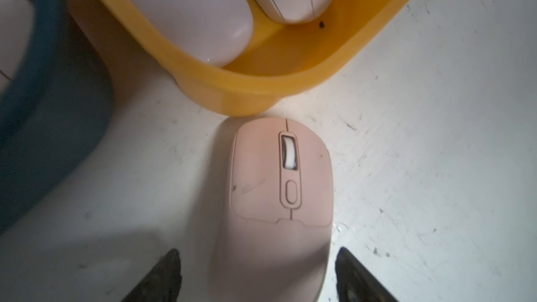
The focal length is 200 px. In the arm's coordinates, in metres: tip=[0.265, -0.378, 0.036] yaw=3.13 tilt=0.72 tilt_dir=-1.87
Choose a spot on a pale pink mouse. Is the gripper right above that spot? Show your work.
Pale pink mouse: pixel (278, 204)
Where the gripper would land: (257, 256)
Offset right in the picture ≈ 0.008 m
Offset up in the picture ≈ 0.023 m
Picture right, in the arm's axes = (cos(yaw), sin(yaw)) = (cos(3.13), sin(3.13)) = (-1.000, 0.012)
Picture up, in the arm's axes = (-sin(yaw), cos(yaw)) = (-0.012, -1.000)
Move = offset right * picture right + offset up * picture up = 0.008 * (-1.000, 0.012) + 0.023 * (-0.012, -1.000) = (-0.008, -0.023) m
Goal = tip + move = (0.265, -0.378) + (-0.008, -0.023) = (0.257, -0.401) m
Distance to move = sqrt((-0.008)^2 + (-0.023)^2) = 0.024 m
Lined up (within 0.02 m)? 0.024 >= 0.02, so no
